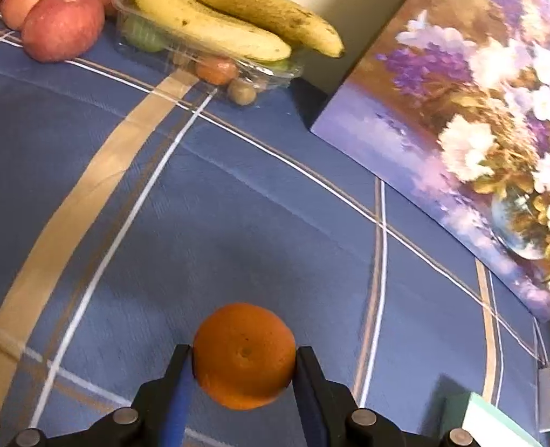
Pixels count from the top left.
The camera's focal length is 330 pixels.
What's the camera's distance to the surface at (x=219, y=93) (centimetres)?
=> 30 centimetres
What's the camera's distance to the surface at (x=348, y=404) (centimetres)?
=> 8 centimetres
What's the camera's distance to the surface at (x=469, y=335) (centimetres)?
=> 31 centimetres
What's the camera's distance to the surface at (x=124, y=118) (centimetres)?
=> 23 centimetres
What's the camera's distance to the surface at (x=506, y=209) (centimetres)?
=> 35 centimetres
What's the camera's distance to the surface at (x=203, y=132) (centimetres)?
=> 26 centimetres
